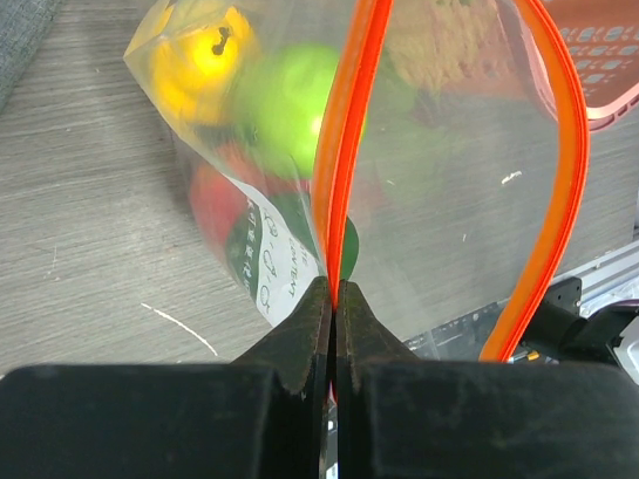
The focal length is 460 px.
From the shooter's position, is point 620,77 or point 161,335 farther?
point 161,335

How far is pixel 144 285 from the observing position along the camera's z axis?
1.143 feet

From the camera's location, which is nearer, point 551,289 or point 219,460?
point 219,460

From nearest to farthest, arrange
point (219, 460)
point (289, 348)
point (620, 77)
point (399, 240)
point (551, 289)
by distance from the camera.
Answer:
1. point (219, 460)
2. point (289, 348)
3. point (620, 77)
4. point (399, 240)
5. point (551, 289)

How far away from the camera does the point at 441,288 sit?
1.648 feet

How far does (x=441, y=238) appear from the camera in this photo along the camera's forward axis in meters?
0.48

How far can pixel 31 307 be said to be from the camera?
0.32 meters

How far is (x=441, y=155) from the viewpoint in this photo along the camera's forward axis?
45.7cm

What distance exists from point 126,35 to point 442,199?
1.045 ft

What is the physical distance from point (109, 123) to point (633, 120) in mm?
648

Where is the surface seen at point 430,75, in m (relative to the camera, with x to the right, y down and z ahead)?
(0.104, -0.154, 0.425)

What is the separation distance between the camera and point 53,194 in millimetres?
306

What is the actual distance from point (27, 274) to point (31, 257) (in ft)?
0.04

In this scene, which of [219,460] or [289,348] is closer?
[219,460]

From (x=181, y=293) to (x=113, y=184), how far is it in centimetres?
9.7

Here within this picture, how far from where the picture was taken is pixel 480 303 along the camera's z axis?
0.54m

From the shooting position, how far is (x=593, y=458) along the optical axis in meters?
0.03

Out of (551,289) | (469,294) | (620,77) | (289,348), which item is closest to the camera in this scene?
(289,348)

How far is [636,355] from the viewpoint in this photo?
429mm

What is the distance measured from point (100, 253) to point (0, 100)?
112 mm

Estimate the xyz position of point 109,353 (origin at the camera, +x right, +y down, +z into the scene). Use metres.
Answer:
(-0.157, 0.085, 0.349)

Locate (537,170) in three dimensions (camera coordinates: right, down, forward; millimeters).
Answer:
(259, -82, 534)

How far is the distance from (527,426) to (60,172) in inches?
13.13
